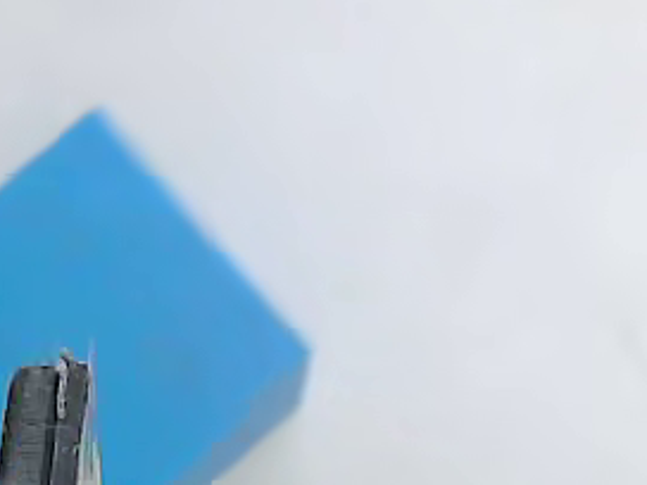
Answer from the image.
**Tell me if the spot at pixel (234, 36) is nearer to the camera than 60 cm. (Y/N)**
Y

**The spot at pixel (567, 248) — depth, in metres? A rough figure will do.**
0.29 m

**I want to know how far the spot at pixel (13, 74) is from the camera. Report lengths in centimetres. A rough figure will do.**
29 cm

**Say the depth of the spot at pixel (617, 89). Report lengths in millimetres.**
299 mm

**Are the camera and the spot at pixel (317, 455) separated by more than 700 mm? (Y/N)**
N

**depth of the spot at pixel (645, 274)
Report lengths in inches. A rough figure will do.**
12 in

